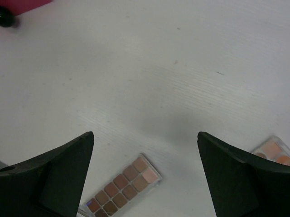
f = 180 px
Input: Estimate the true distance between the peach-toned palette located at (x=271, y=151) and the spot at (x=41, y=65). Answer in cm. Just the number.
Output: 37.1
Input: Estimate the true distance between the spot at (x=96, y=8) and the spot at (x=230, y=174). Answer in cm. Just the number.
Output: 29.3
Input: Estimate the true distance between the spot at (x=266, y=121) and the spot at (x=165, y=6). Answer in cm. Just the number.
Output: 21.3
